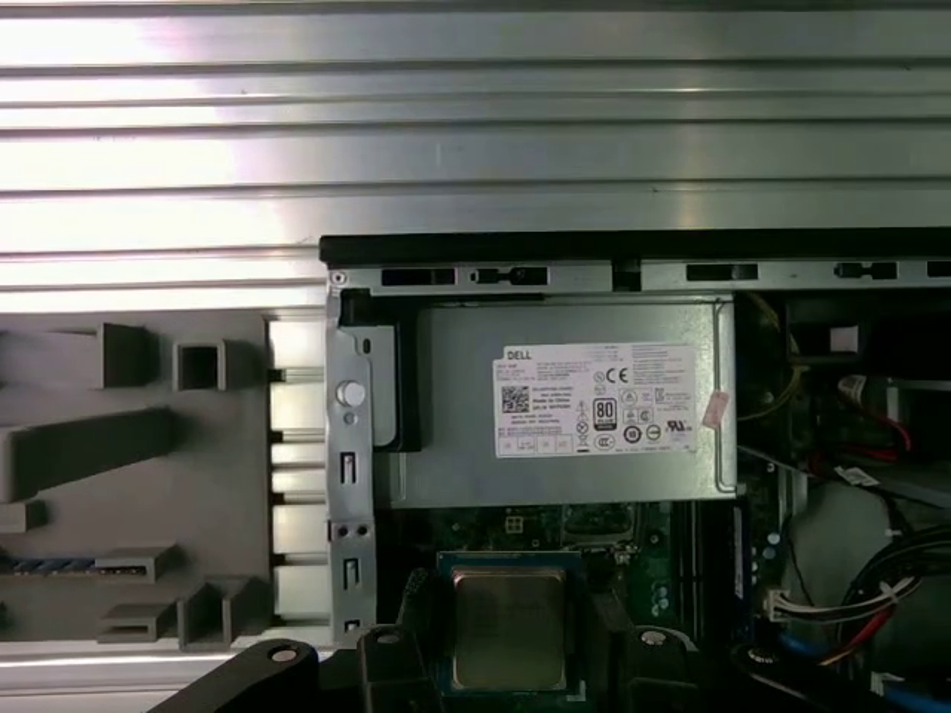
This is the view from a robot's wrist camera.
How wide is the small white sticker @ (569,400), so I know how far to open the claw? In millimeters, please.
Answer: Something like 42 mm.
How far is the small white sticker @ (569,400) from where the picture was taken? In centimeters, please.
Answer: 22.5 cm or so.
